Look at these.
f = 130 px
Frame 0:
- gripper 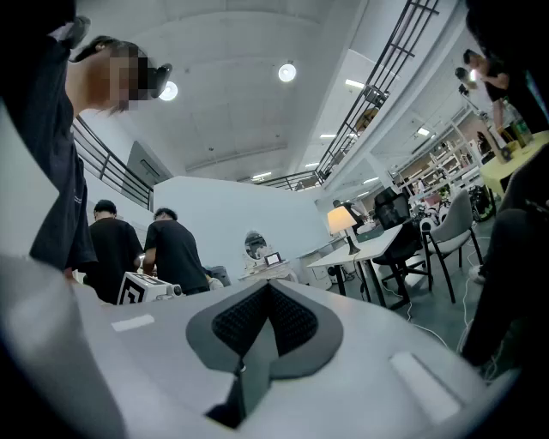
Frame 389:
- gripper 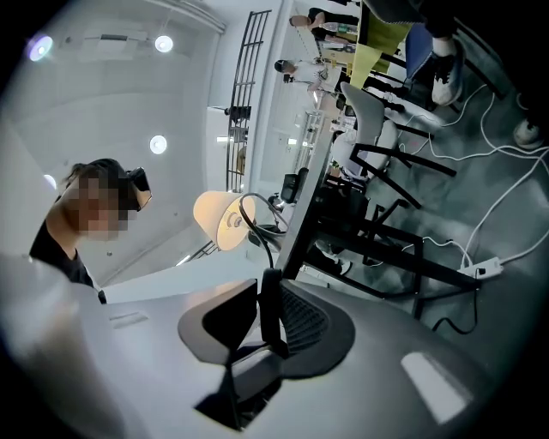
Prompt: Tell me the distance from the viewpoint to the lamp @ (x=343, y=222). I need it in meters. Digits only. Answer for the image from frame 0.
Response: 0.86

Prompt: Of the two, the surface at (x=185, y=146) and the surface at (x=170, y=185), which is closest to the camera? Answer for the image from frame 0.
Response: surface at (x=170, y=185)

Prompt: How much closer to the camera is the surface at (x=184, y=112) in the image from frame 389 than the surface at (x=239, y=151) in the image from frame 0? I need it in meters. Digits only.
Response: 2.32

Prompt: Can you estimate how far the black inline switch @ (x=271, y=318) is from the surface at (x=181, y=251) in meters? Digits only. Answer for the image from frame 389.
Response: 6.54

